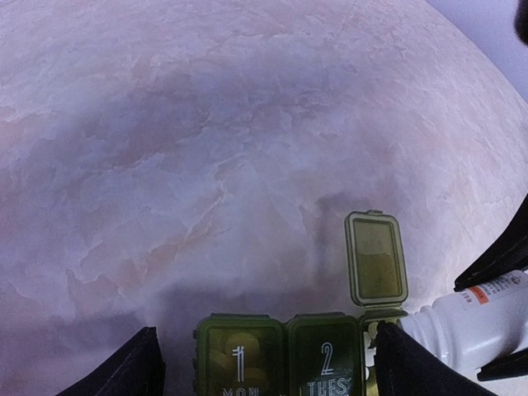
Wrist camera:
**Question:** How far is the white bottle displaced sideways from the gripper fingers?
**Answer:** 67 millimeters to the right.

